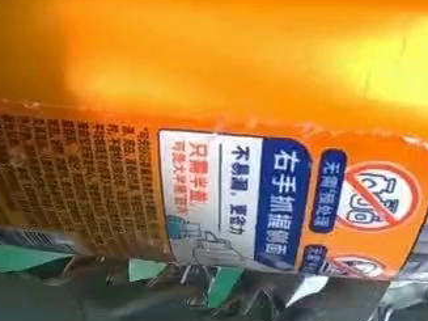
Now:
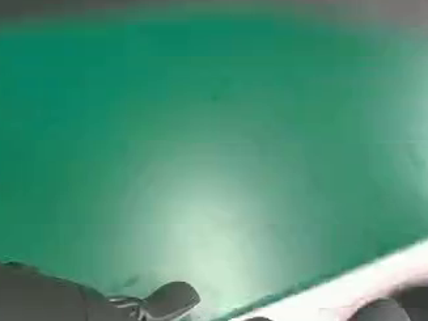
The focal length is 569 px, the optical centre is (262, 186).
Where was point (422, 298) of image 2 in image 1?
out of view
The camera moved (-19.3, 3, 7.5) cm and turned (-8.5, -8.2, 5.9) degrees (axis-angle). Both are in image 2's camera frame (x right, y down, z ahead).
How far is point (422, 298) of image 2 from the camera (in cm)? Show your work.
Match in image 1: out of view, so can't triangulate
Depth by eye ≈ 79.5 cm
